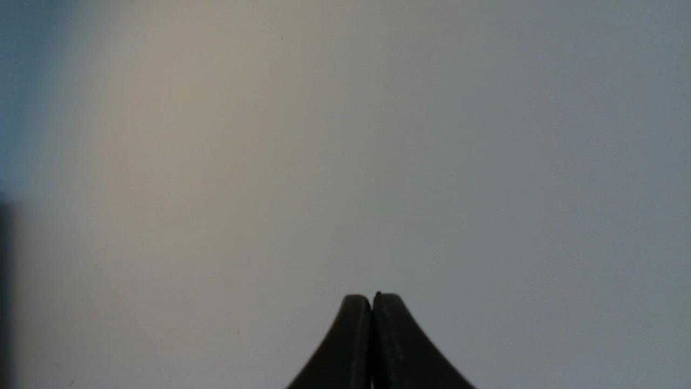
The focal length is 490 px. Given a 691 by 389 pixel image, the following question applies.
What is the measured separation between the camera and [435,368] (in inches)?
3.10

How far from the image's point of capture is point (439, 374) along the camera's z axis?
0.252 ft

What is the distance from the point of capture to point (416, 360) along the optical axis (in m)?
0.082

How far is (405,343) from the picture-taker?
89 millimetres

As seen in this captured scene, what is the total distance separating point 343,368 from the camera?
0.262ft

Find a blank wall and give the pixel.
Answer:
(345, 135)
